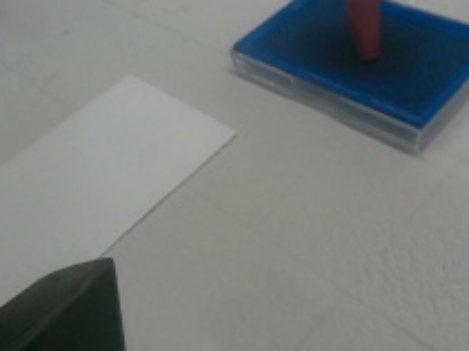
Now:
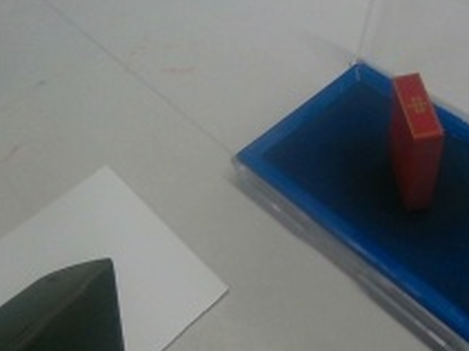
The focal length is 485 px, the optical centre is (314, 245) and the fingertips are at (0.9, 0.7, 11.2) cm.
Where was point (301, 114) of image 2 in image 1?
[279, 16]
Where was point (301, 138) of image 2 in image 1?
[280, 31]
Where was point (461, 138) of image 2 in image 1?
[400, 15]
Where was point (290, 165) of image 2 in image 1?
[274, 47]
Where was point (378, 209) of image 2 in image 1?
[342, 63]
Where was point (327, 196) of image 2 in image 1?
[304, 60]
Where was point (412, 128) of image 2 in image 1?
out of view
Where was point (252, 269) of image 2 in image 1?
[252, 119]
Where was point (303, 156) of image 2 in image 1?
[283, 41]
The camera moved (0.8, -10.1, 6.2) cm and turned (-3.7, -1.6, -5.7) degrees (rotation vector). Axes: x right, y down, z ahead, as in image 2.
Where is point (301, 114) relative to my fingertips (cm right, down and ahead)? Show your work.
In image 1: (279, 16)
Lens distortion: small
With the camera's turn undone = (279, 16) rotated by (3.7, 1.6, 5.7) degrees = (317, -25)
Parallax in y = -25 − 114 = -139 px
Pixels from centre = -25 − 245 = -270 px
Depth = (focal length × move down − pixels from centre × move ahead) ÷ parallax = (485 × (-10.1) − (-270) × 6.2) ÷ (-139) = (-4898.5 − (-1674)) ÷ (-139) = -3224.5 ÷ (-139) = 23.2 cm
Right of the camera = (x − centre x) × depth ÷ focal length = (301 − 314) × 23.2 ÷ 485 = -0.6 cm
Down from the camera = (y − centre y) × depth ÷ focal length = (114 − 245) × 23.2 ÷ 485 = -6.3 cm
From the fingertips = (right, down, depth) − fingertips = (-0.6, -6.3, 23.2) − (0.9, 0.7, 11.2) = (-1.5, -7.0, 12.0) cm
Between the fingers? no
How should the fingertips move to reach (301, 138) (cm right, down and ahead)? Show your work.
In image 1: (280, 31)
Lens distortion: small
With the camera's turn undone = (280, 31) rotated by (3.7, 1.6, 5.7) degrees = (316, -9)
Parallax in y = -9 − 138 = -147 px
Pixels from centre = -9 − 245 = -254 px
Depth = (focal length × move down − pixels from centre × move ahead) ÷ parallax = (485 × (-10.1) − (-254) × 6.2) ÷ (-147) = (-4898.5 − (-1574.8)) ÷ (-147) = -3323.7 ÷ (-147) = 22.6 cm
Right of the camera = (x − centre x) × depth ÷ focal length = (301 − 314) × 22.6 ÷ 485 = -0.6 cm
Down from the camera = (y − centre y) × depth ÷ focal length = (138 − 245) × 22.6 ÷ 485 = -5.0 cm
From the fingertips = (right, down, depth) − fingertips = (-0.6, -5.0, 22.6) − (0.9, 0.7, 11.2) = (-1.5, -5.7, 11.4) cm
Between the fingers? no
